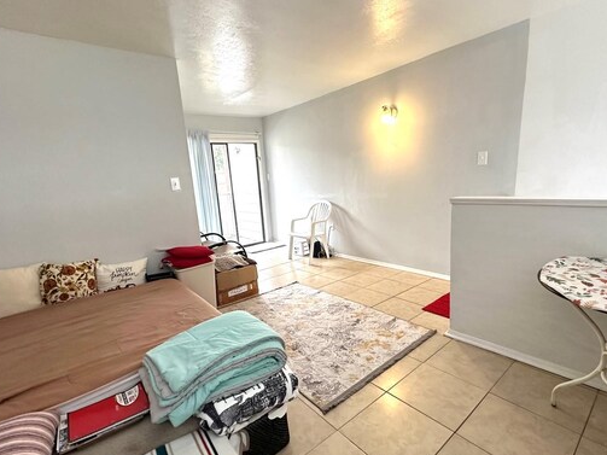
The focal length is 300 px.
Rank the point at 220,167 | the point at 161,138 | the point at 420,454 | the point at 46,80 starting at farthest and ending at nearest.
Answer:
the point at 220,167
the point at 161,138
the point at 46,80
the point at 420,454

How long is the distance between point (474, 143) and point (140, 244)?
10.7ft

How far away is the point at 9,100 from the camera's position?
213cm

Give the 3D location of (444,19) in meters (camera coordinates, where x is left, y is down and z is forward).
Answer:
(-1.09, -1.59, 2.36)

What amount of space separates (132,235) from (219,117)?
3187mm

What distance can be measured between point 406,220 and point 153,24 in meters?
3.02

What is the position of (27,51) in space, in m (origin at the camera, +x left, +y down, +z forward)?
(1.91, -1.21, 2.18)

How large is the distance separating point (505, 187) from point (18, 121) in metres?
3.90

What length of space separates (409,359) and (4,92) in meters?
3.28

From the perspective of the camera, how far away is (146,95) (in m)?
2.65

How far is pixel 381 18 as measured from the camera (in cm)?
229

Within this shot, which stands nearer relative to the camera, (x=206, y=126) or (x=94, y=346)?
(x=94, y=346)

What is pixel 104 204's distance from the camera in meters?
2.50

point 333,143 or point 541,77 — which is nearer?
point 541,77

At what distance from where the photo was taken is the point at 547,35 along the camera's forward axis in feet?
7.84

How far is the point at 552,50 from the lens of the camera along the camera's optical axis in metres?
2.38

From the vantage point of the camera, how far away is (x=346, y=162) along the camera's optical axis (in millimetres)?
4203

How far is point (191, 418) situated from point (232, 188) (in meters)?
4.98

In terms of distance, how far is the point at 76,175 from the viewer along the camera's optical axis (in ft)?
7.80

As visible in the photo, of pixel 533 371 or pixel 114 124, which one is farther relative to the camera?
pixel 114 124

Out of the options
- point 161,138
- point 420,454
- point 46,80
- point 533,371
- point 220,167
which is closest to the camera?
point 420,454

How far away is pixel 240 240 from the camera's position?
5962 millimetres

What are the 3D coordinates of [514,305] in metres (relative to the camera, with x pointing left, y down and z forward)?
(-1.36, 0.51, 1.87)
